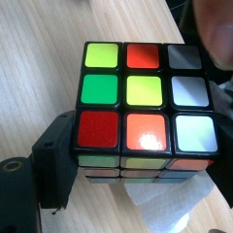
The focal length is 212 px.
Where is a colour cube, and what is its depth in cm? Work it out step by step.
Pixel: (146, 104)
Edge pixels: (76, 112), (211, 112)
Apparent size = 211 − 76 = 135 px
Physical size ≈ 4.9 cm
Depth = focal length × physical size / apparent size = 212 × 4.9 / 135 = 7.7 cm
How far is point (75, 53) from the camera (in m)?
0.206
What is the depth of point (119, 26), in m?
0.286
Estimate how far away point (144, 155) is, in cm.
6.9
